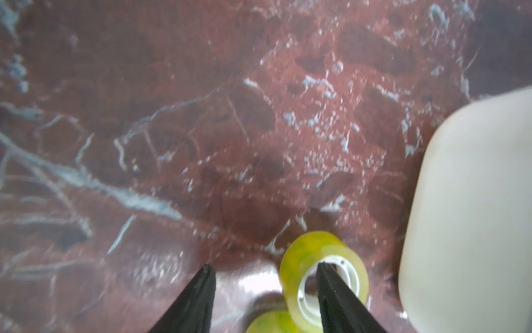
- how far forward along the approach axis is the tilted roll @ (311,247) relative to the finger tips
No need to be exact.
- 1 cm.
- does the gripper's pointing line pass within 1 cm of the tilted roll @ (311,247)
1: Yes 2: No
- 2
